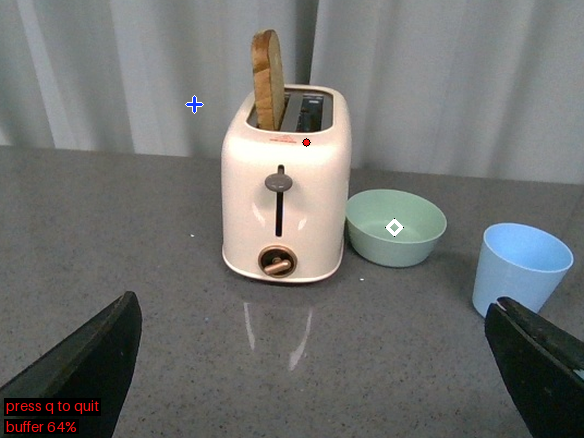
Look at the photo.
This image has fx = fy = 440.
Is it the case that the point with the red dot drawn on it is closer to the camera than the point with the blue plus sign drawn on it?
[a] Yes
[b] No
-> [a]
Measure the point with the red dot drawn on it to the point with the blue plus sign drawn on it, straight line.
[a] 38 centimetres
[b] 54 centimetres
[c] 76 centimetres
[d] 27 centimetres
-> [a]
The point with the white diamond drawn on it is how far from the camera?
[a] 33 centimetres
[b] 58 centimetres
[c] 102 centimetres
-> [b]
